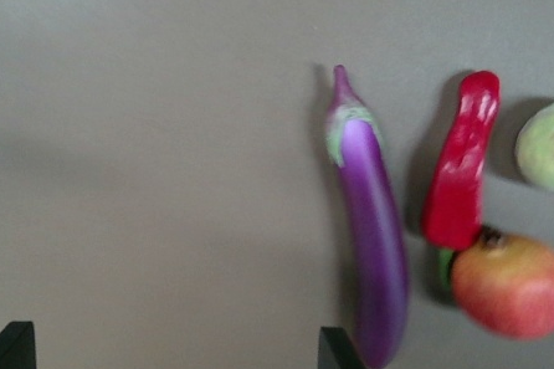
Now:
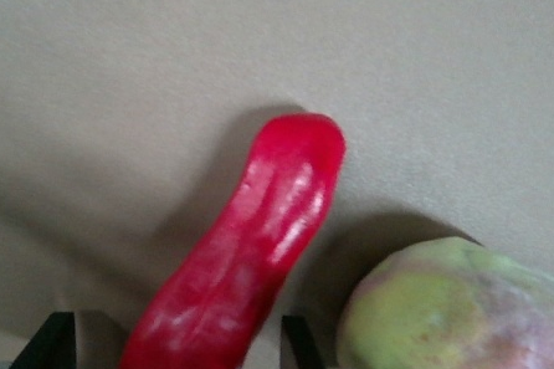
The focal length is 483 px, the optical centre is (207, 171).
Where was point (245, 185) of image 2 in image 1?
[462, 106]
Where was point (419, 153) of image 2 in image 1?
[531, 71]
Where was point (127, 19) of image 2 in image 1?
[396, 57]
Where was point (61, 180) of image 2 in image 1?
[384, 125]
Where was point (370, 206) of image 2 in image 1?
[515, 100]
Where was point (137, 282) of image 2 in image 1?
[422, 159]
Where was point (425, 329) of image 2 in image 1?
[552, 134]
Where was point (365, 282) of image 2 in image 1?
[522, 131]
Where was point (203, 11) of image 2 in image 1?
[424, 45]
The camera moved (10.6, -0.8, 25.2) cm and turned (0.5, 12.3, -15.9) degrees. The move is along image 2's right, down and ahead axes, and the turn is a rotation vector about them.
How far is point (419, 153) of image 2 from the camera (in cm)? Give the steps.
In image 1: (531, 71)
Lens distortion: small
With the camera's turn undone = (531, 71) rotated by (-0.5, -12.3, 15.9) degrees = (411, 155)
Shift in x = 411 - 419 = -8 px, too small to triangulate
Estimated depth ~ 16.0 cm
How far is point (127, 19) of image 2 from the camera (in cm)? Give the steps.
In image 1: (396, 57)
Lens distortion: small
With the camera's turn undone = (396, 57) rotated by (-0.5, -12.3, 15.9) degrees = (306, 107)
Shift in x = 306 - 127 = 179 px
Pixels from centre = 306 - 207 = 99 px
Depth = (focal length * move right - pixels from centre * move ahead) / shift = (483 * 10.6 - 99 * 25.2) / 179 = (5119.8 - 2494.8) / 179 = 2625 / 179 = 14.7 cm
